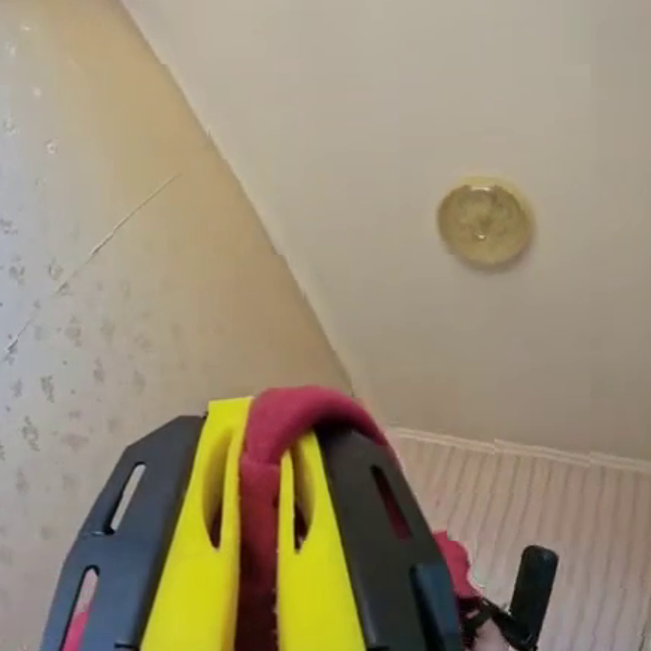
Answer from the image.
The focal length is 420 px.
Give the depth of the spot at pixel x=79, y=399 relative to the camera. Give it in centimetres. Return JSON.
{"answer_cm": 141.7}

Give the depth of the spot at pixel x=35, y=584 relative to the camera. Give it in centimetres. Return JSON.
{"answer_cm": 110.4}

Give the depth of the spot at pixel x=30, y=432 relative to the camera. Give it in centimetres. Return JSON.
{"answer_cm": 122.2}

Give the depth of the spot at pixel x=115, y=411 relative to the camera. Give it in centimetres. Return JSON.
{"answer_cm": 155.0}

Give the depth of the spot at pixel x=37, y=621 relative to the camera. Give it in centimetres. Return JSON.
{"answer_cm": 106.5}

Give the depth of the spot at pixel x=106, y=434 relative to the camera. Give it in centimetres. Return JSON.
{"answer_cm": 149.6}

